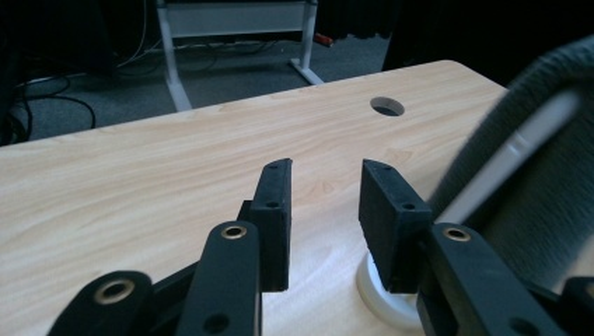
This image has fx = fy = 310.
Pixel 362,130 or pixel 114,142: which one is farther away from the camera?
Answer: pixel 362,130
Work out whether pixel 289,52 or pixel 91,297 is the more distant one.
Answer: pixel 289,52
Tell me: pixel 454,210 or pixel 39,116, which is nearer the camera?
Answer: pixel 454,210
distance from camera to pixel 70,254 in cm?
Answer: 22.9
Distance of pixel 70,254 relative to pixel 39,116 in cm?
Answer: 140.9
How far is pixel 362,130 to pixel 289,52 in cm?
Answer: 176.5
